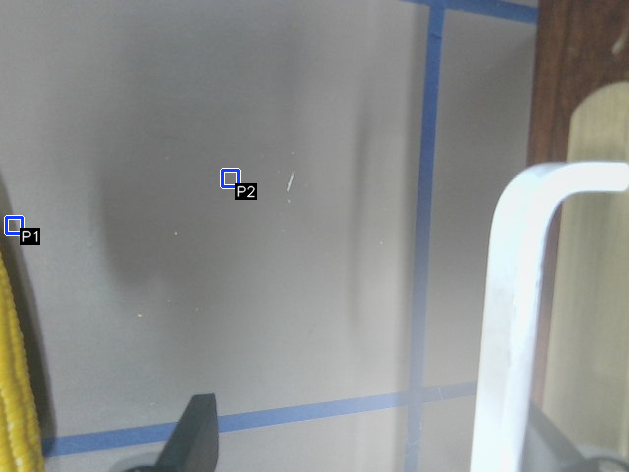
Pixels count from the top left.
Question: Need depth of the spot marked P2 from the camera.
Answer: It's roughly 236 mm from the lens.

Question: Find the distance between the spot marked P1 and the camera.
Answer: About 208 mm.

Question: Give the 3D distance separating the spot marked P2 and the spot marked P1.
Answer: About 101 mm, straight-line.

